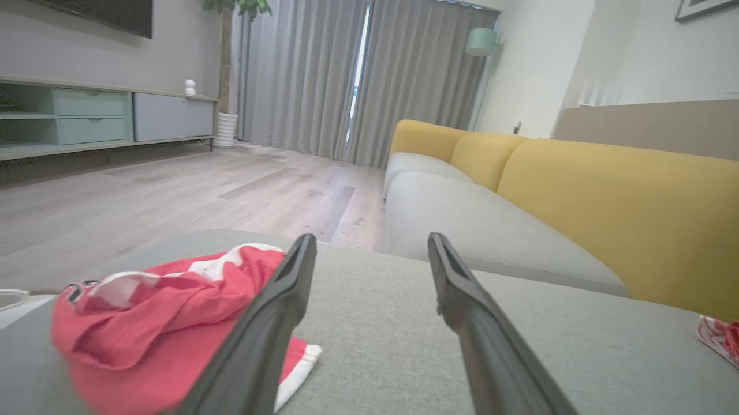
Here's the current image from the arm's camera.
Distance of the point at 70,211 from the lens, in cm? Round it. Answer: ~113 cm
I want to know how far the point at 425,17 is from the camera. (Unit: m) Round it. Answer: ~3.20 m
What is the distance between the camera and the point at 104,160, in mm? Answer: ~1853 mm
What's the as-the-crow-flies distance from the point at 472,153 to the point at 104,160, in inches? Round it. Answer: ~104 in
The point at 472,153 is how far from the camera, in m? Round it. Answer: ~2.19 m
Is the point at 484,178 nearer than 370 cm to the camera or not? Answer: yes
